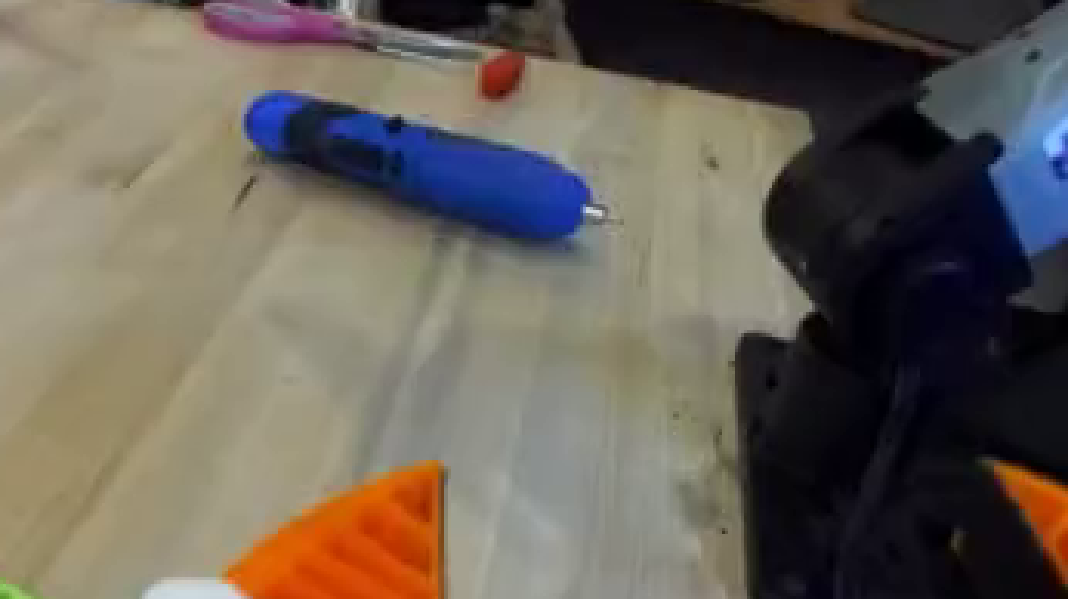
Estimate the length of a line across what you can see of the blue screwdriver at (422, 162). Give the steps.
True size ≈ 4.5 cm
Opposite edges: (410, 209), (432, 128)
Apparent size = √((432 - 410)² + (209 - 128)²) = 84 px
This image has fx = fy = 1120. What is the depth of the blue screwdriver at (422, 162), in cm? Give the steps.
Depth = focal length · true size / apparent size = 1120 · 4.5 / 84 = 60.0 cm
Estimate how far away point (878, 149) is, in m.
0.407
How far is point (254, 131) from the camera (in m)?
0.656
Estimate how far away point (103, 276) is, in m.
0.540
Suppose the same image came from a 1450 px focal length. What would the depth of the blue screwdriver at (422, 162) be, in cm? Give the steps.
Depth = focal length · true size / apparent size = 1450 · 4.5 / 84 = 77.7 cm
